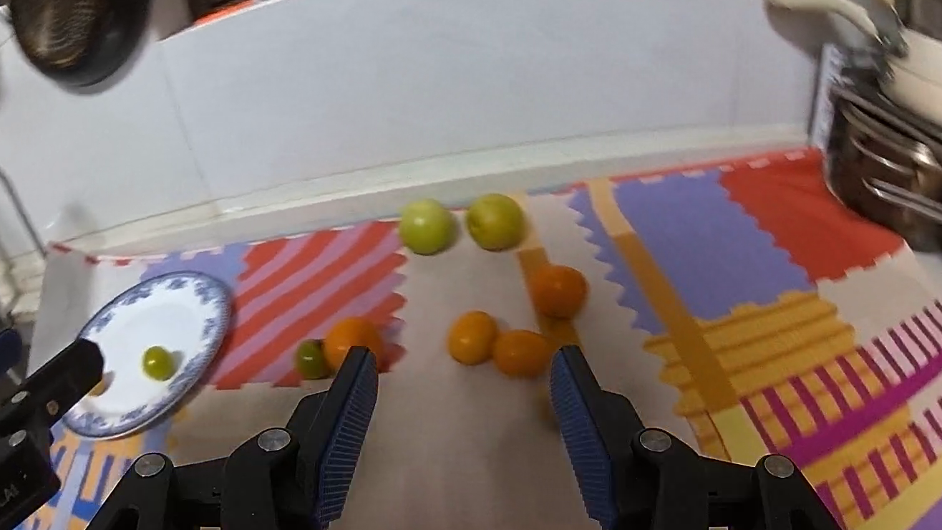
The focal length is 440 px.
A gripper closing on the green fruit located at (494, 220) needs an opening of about 50 millimeters.
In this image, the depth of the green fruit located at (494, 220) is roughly 366 millimeters.
